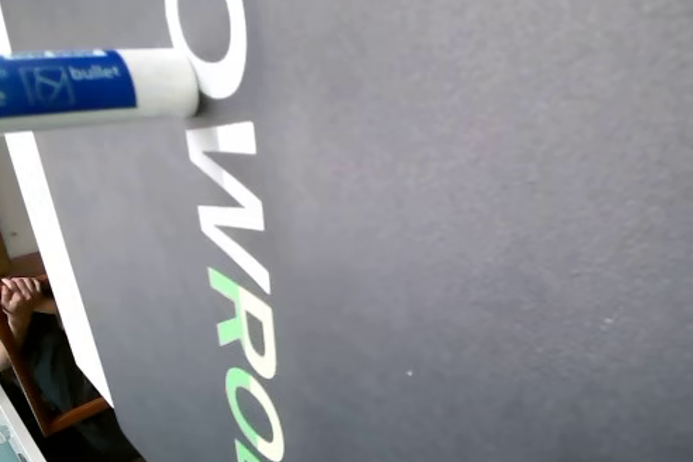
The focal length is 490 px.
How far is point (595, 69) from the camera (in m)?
0.069
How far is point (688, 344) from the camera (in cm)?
7.3
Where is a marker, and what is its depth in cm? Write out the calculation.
Position in the image: (27, 90)
Opposite edges: (80, 52), (84, 125)
Apparent size = √((84 − 80)² + (125 − 52)²) = 73 px
Real size ≈ 1.7 cm
Distance from the camera = focal length × real size / apparent size = 490 × 1.7 / 73 = 11.4 cm
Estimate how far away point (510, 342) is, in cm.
9.5
